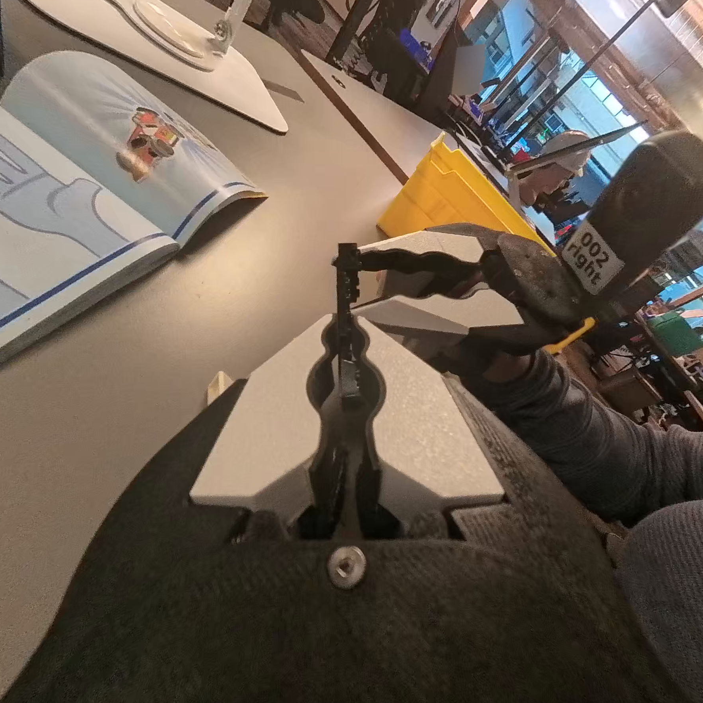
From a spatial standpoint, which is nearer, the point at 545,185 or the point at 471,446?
the point at 471,446

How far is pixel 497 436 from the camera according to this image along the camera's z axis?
0.078m

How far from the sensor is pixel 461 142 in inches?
60.73

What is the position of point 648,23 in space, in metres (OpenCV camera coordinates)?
(3.681, -4.068, 3.948)

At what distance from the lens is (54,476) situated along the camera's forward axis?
0.347ft

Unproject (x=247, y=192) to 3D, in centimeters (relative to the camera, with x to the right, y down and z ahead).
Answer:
(-7.2, -11.0, 22.1)

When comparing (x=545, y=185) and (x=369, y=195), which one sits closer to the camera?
(x=369, y=195)

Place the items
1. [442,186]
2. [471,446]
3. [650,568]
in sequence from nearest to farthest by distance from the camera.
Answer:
[471,446] → [650,568] → [442,186]

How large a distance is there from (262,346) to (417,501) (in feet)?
0.469

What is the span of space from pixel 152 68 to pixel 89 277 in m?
0.250

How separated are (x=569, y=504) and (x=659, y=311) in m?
5.771

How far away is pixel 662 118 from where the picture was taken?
14.348 feet

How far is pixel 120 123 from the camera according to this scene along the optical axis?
17.0 cm

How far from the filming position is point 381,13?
3018mm

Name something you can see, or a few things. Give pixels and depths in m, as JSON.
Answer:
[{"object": "flat black brick assembly", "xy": [345, 282], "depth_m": 0.146}]

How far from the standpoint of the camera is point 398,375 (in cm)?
9.7

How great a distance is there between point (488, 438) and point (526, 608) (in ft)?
0.117

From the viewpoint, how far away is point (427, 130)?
105.7cm
